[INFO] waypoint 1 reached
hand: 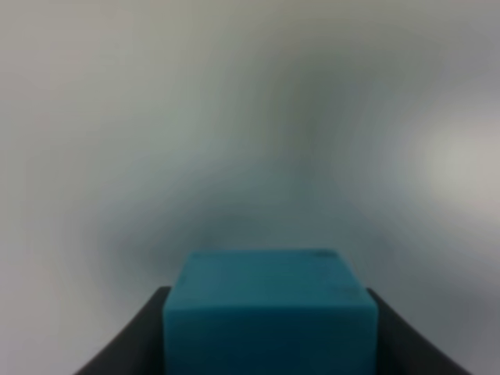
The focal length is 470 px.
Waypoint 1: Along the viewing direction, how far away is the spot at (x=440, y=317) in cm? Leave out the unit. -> 17.5
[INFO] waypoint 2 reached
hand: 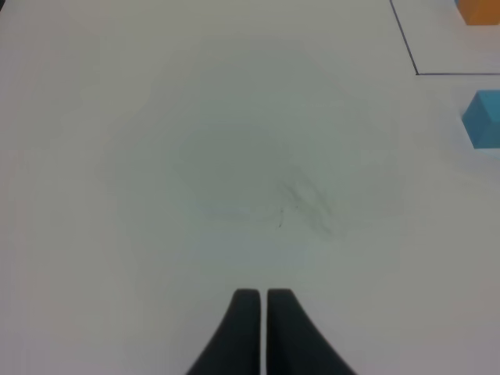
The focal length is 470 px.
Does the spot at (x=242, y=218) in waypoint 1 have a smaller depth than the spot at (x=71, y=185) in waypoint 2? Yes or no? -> yes
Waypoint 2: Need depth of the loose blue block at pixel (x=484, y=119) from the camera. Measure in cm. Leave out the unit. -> 43.9
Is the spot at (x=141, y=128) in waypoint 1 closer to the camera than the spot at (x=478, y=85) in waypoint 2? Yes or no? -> yes
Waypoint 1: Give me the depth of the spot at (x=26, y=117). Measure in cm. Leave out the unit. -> 21.0
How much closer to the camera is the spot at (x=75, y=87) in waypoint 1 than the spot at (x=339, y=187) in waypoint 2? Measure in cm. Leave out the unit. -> 22.9
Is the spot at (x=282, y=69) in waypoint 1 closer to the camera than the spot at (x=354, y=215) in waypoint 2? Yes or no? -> yes
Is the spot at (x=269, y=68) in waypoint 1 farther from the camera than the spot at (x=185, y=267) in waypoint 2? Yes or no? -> no
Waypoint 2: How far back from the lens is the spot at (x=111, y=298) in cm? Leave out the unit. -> 36.3
